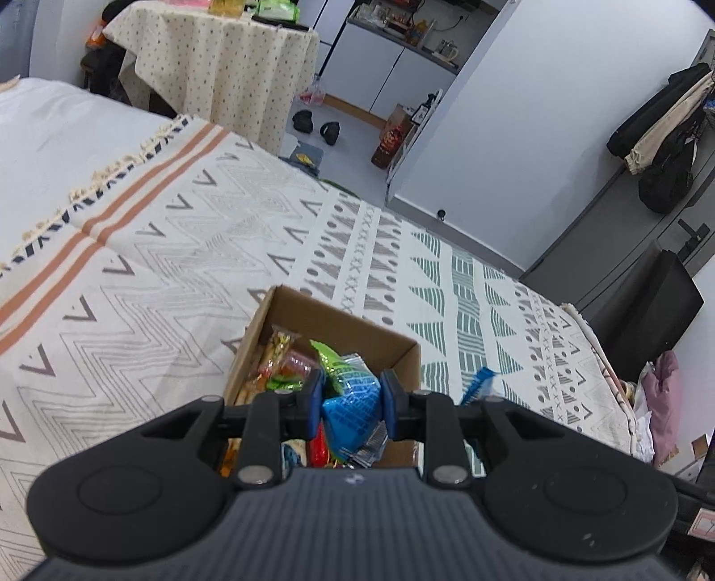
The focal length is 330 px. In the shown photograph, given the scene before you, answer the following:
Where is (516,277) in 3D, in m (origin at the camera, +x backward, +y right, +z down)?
(-1.818, 0.978, -0.116)

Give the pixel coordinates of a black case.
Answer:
(648, 309)

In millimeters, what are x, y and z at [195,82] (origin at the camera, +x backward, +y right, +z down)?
(-566, -352, -479)

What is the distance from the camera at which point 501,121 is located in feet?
4.136

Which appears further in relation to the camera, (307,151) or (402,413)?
(307,151)

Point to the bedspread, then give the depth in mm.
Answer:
[179, 250], 397 mm

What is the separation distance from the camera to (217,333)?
343 mm

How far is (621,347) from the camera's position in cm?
70.4

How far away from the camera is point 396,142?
1811mm

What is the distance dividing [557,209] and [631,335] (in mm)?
1047

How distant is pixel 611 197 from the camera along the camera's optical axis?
126.0 centimetres

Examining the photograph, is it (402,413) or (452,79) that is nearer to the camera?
(402,413)

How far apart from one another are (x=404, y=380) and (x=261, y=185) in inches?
17.14

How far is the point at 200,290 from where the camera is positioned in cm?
37.0

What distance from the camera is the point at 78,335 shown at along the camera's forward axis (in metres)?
0.260

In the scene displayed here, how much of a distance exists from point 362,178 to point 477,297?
4.345 feet

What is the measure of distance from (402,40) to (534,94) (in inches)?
55.81

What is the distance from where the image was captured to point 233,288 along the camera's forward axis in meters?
0.395

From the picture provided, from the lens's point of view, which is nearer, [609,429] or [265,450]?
[265,450]
